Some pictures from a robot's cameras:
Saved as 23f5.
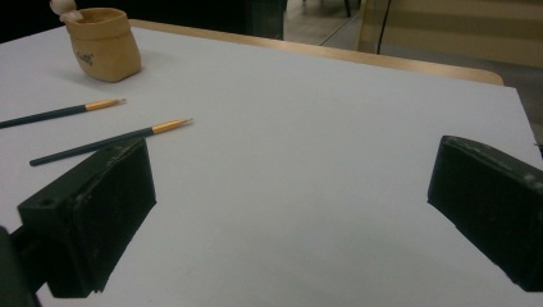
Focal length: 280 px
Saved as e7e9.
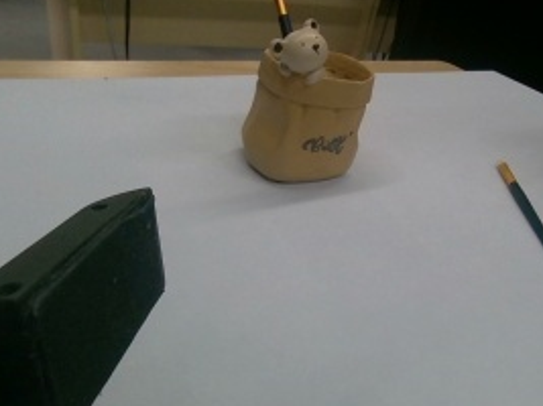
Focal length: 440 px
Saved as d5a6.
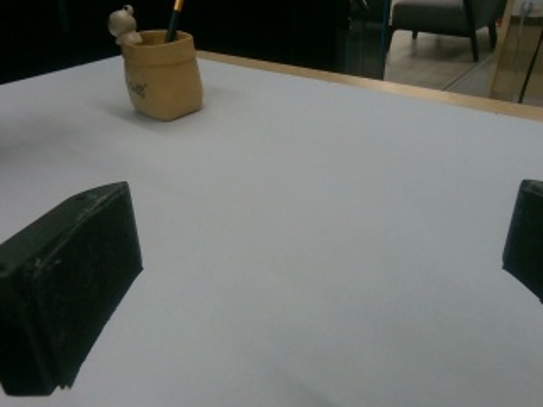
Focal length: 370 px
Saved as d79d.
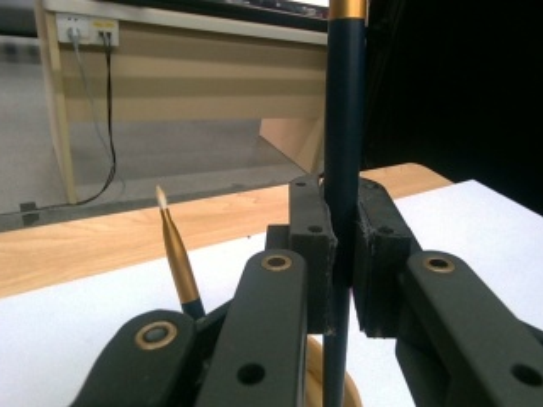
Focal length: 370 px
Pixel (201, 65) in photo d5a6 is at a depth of 583 mm.
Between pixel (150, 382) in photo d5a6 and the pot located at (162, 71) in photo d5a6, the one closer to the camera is pixel (150, 382) in photo d5a6.
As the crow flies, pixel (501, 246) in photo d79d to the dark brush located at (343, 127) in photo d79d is 389 mm.
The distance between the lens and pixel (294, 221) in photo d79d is 85 mm.
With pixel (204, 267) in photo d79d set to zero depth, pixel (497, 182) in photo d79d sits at 810 mm.
